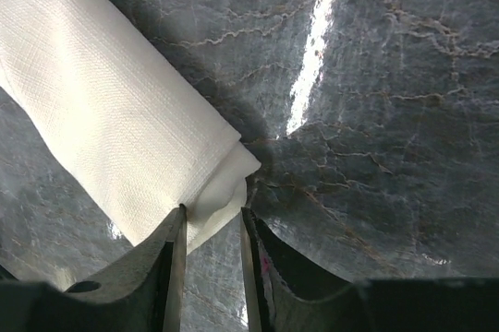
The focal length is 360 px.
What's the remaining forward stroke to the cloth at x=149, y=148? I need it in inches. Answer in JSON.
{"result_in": 0.6}
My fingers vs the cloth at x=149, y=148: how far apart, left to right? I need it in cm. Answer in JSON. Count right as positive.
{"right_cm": -2.5}
